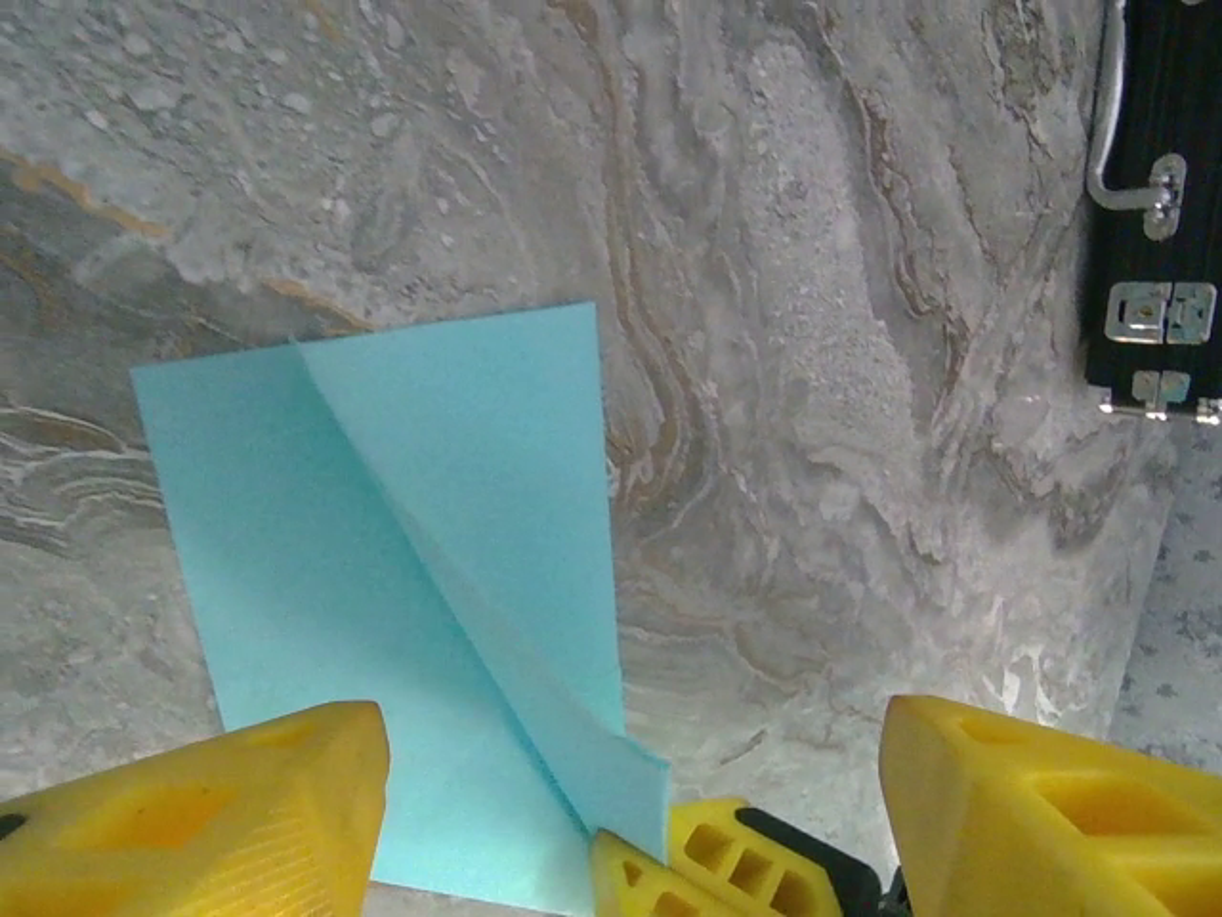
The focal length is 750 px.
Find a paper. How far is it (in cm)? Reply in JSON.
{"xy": [388, 497], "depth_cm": 15.8}
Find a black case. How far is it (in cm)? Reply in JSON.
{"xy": [1152, 306], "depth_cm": 34.3}
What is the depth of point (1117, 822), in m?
0.07
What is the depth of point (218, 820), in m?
0.07
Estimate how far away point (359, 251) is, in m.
0.14
